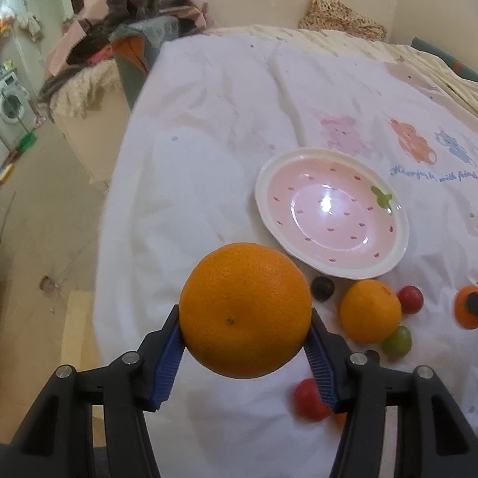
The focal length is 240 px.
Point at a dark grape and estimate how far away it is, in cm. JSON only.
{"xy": [321, 288], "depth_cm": 21.8}
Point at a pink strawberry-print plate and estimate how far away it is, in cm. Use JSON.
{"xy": [332, 213], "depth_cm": 28.7}
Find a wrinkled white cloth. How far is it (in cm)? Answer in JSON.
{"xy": [203, 187], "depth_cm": 27.3}
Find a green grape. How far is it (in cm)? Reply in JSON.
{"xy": [396, 341], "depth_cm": 18.5}
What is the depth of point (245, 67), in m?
0.47
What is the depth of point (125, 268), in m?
0.25
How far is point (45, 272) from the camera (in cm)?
78.2
